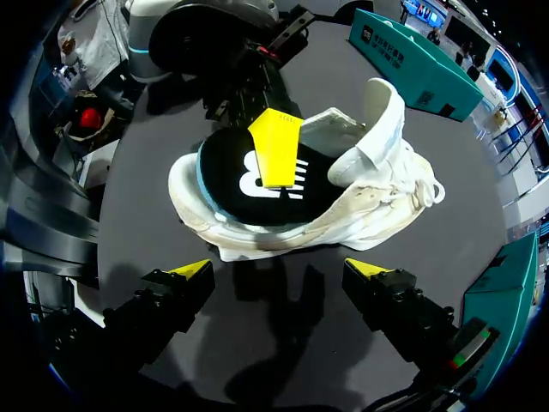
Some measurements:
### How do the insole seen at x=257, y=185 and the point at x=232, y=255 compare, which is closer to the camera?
The insole seen at x=257, y=185, I think.

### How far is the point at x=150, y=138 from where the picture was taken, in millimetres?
It's roughly 249 millimetres from the lens.

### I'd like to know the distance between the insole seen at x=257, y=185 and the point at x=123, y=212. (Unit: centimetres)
~25.1 centimetres

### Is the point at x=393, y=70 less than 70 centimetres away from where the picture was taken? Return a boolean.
true

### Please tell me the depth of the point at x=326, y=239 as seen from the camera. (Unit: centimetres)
Roughly 13.1 centimetres from the viewpoint.

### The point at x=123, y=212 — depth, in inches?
Depth: 8.0 inches.

